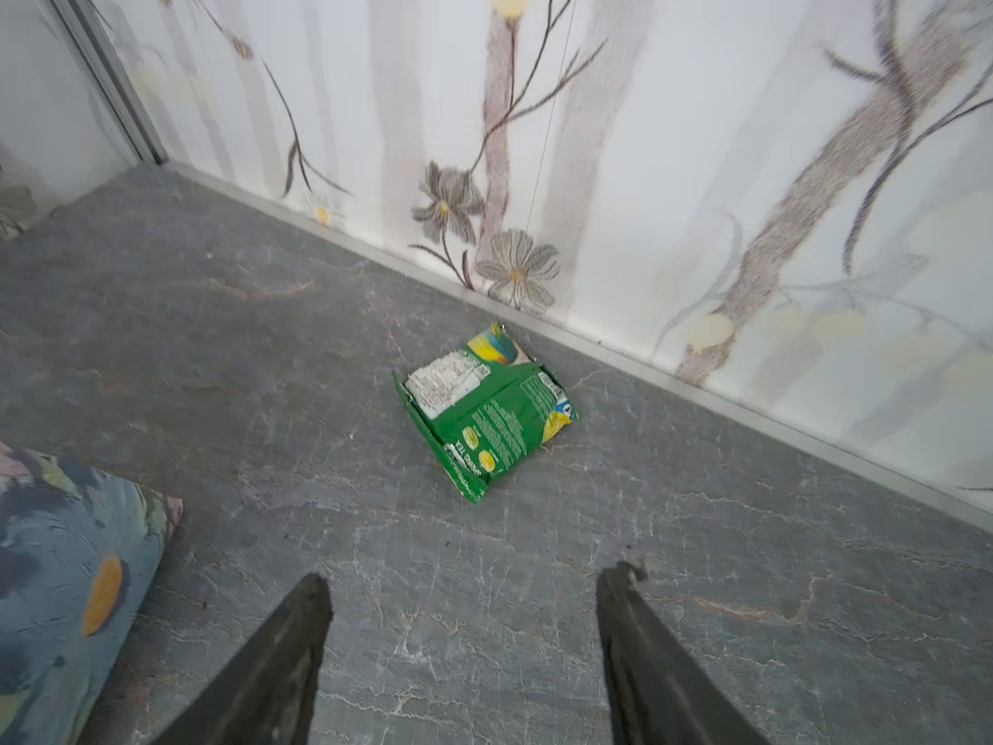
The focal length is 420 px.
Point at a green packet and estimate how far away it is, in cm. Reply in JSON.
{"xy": [486, 401], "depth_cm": 37.7}
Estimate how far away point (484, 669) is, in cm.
30.0
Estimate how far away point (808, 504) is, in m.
0.38
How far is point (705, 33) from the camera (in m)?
0.28
